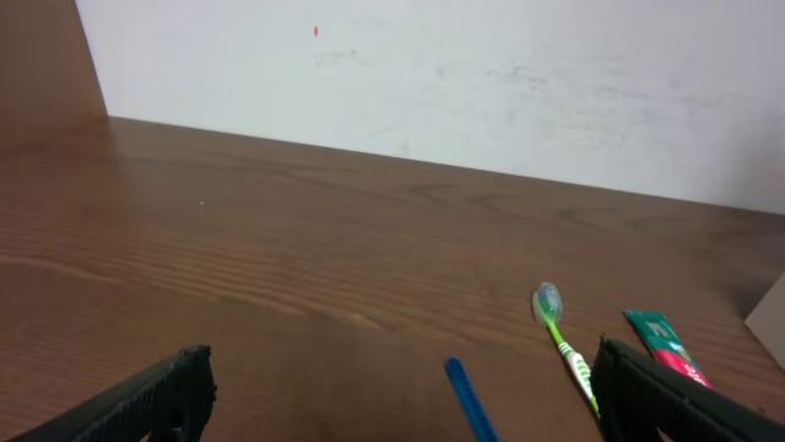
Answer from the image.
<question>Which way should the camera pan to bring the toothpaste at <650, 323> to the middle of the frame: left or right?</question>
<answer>Right</answer>
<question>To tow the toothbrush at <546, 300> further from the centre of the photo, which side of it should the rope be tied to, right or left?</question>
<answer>Right</answer>
